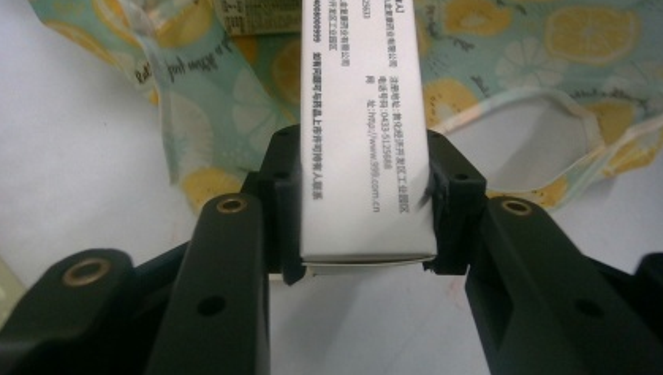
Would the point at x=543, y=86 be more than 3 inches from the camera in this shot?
Yes
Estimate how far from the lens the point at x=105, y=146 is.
17.9 centimetres.
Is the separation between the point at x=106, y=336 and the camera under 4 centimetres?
No
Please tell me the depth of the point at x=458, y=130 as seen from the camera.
About 20.7 centimetres from the camera.
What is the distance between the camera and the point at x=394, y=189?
That's 9.2 centimetres.
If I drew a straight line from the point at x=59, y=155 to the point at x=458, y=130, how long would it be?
That's roughly 21.8 centimetres.
